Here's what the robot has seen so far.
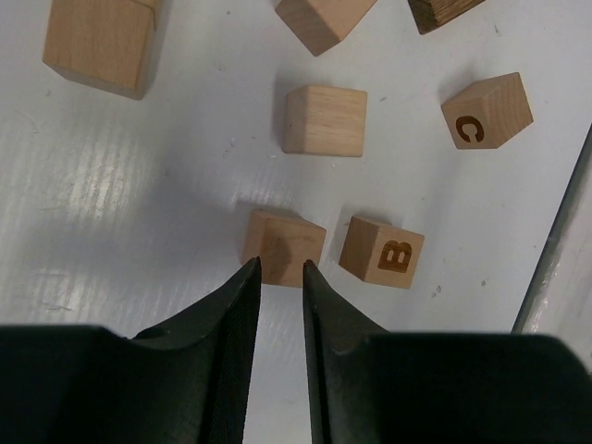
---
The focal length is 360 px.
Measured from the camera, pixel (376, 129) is 19.9 cm away.
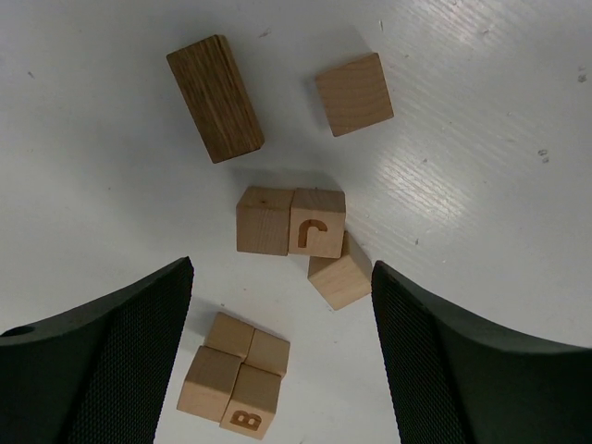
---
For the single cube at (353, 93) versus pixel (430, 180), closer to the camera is the single cube at (353, 93).
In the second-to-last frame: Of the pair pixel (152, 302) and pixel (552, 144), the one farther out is pixel (552, 144).
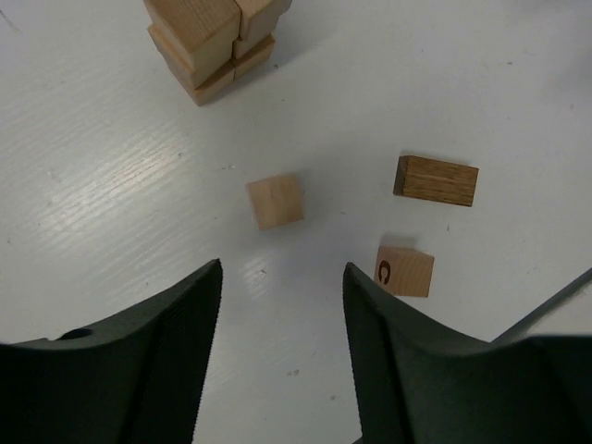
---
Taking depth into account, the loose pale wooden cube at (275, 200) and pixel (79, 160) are 12.9 cm apart.
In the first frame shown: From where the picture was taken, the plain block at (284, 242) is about 16.1 cm away.
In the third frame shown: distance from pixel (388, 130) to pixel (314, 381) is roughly 19.9 cm
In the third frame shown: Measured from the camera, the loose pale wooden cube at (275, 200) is 22.7 cm away.
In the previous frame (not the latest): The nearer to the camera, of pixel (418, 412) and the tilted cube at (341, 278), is pixel (418, 412).
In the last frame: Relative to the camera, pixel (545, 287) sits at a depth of 31.0 cm.
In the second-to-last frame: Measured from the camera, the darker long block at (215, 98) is 18.6 cm away.
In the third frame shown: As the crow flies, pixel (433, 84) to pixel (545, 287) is 20.0 cm.
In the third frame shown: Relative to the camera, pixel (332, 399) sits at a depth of 28.5 cm.
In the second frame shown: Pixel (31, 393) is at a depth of 6.2 cm.
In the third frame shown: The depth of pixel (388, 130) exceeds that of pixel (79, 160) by 3.7 cm.
